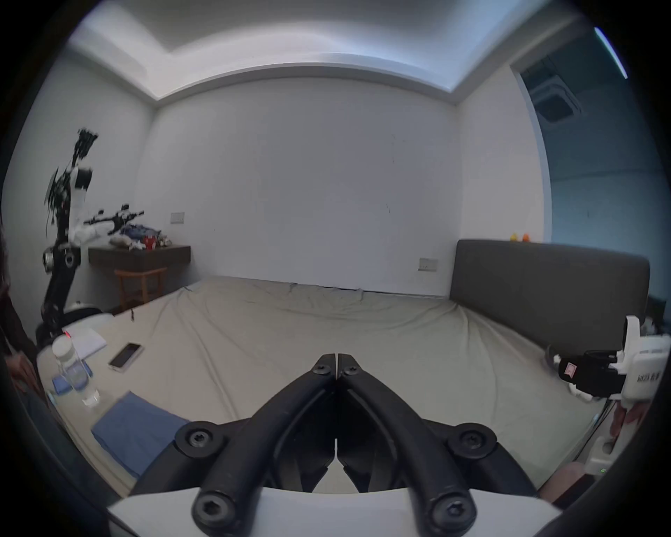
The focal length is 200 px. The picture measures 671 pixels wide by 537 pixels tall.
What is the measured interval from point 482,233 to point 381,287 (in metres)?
0.886

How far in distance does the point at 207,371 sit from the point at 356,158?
153.9 cm

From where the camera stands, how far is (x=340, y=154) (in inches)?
52.95

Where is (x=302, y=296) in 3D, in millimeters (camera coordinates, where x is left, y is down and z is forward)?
(203, 166, 1187)

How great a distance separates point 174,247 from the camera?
1.215 metres

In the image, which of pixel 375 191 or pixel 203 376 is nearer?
pixel 203 376

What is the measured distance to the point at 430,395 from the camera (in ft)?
1.392

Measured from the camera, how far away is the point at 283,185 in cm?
136.8

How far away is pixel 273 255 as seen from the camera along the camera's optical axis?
4.734 feet

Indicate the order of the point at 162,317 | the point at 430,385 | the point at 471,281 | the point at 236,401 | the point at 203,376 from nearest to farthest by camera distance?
the point at 236,401
the point at 203,376
the point at 430,385
the point at 162,317
the point at 471,281

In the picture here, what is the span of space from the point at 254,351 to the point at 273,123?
163.1 cm

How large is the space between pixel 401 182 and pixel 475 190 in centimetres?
61.1

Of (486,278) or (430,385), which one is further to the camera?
(486,278)

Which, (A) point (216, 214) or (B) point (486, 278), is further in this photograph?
(A) point (216, 214)

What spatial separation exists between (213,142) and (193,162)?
0.813 feet

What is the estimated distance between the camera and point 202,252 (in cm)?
141.7

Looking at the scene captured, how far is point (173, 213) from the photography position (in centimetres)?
134.9

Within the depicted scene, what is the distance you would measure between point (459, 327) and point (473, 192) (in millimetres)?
1085

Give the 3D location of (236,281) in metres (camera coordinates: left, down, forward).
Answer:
(0.722, 0.088, 1.335)

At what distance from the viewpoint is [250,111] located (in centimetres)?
124.6

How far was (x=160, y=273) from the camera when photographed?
1149 mm

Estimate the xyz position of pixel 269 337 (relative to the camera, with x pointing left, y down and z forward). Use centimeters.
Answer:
(23.9, 24.6, 66.5)

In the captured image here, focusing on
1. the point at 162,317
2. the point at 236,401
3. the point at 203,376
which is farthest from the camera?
the point at 162,317
